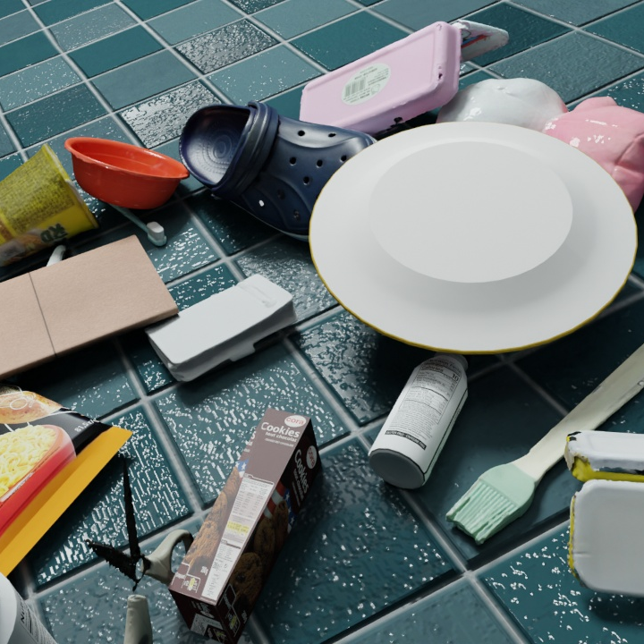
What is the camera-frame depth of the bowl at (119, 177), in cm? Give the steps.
Edges: (64, 144), (186, 178)
Actual span across the view ≈ 13.0 cm
Span in the image = √((186 − 64)² + (178 − 144)²) = 127 px
Focal length ≈ 820 px
Depth = focal length × actual span / span in the image = 820 × 13.0 / 127 = 83.9 cm
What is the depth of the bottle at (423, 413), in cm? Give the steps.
Edges: (452, 354), (389, 483)
Actual span across the view ≈ 9.8 cm
Span in the image = √((452 − 389)² + (483 − 354)²) = 144 px
Depth = focal length × actual span / span in the image = 820 × 9.8 / 144 = 55.8 cm
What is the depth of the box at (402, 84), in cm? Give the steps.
Edges: (310, 123), (505, 31)
Actual span across the view ≈ 21.5 cm
Span in the image = √((505 − 310)² + (123 − 31)²) = 216 px
Depth = focal length × actual span / span in the image = 820 × 21.5 / 216 = 81.6 cm
